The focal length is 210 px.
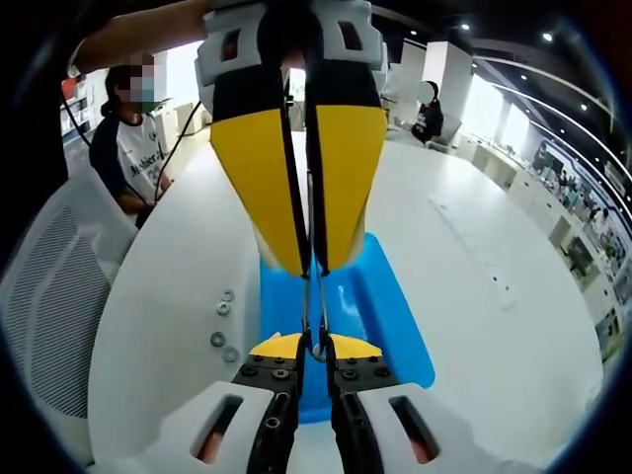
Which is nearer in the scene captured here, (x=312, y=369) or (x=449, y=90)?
(x=312, y=369)

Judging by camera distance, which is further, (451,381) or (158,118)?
(158,118)

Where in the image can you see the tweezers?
(307, 307)

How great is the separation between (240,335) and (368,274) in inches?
5.87

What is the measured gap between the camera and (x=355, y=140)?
0.05 metres

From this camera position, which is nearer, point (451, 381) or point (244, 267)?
point (451, 381)

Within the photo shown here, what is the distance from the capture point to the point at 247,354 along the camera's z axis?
165 millimetres

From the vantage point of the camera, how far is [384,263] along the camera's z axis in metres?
0.20

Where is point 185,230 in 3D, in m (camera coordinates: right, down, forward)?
(-0.201, -0.016, 0.273)

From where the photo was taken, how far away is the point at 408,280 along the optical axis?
0.25 m

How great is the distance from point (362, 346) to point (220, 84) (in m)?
0.12

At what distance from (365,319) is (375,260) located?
0.206ft

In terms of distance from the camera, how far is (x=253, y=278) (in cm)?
22.7

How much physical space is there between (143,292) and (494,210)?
0.80 m

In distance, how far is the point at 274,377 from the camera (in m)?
0.07

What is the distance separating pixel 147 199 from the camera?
1.971 ft

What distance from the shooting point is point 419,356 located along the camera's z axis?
13.2 centimetres

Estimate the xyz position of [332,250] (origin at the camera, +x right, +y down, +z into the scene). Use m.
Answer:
(0.004, 0.002, 0.055)
